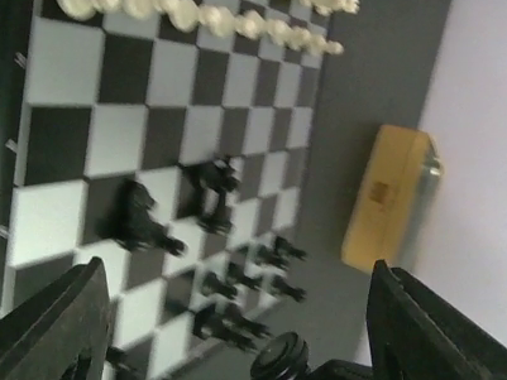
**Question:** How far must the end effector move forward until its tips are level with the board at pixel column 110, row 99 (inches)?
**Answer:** 5.0 inches

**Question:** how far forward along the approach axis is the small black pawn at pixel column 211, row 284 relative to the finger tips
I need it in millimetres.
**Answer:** 162 millimetres

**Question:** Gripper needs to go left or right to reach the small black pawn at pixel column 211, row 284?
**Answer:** Left

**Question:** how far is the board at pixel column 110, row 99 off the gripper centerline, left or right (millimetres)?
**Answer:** Left: 57 millimetres

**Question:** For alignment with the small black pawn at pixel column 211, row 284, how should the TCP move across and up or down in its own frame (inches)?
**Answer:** Left: 0.7 inches, down: 6.1 inches

